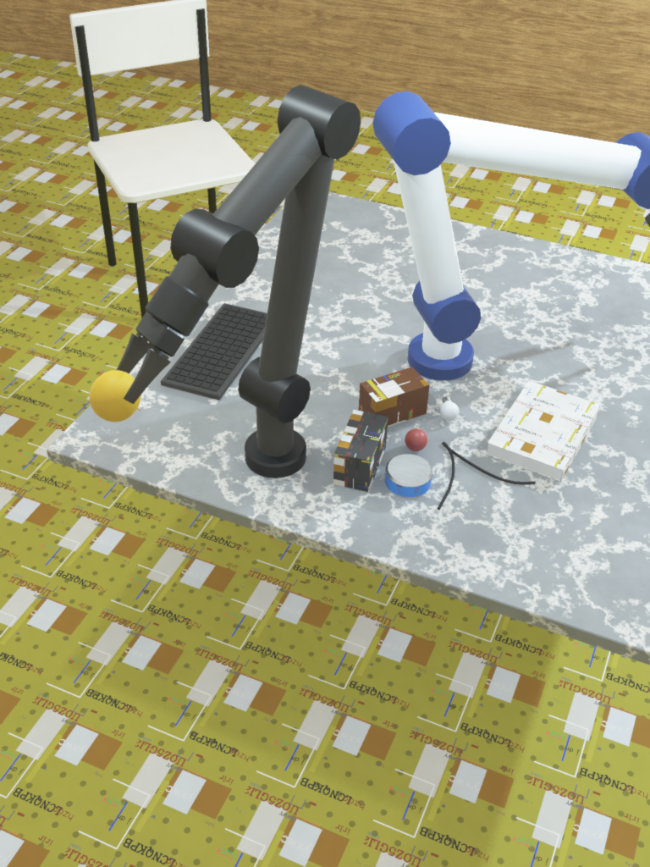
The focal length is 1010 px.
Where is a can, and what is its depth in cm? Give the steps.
Location: (408, 475)
Edges: (385, 475), (432, 475)
Apparent span = 432 − 385 = 47 px
Real span ≈ 8.3 cm
Depth = focal length × real span / apparent span = 1010 × 8.3 / 47 = 178.4 cm
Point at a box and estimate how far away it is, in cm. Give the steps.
Location: (360, 450)
Edges: (346, 486), (374, 414)
Apparent span = √((374 − 346)² + (486 − 414)²) = 77 px
Real span ≈ 14.5 cm
Depth = focal length × real span / apparent span = 1010 × 14.5 / 77 = 190.2 cm
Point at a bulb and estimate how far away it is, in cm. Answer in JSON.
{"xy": [448, 409], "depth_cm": 195.2}
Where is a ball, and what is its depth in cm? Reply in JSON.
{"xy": [415, 439], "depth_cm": 187.9}
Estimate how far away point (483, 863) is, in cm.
195.3
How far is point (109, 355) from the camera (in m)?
3.15
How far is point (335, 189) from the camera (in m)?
3.99
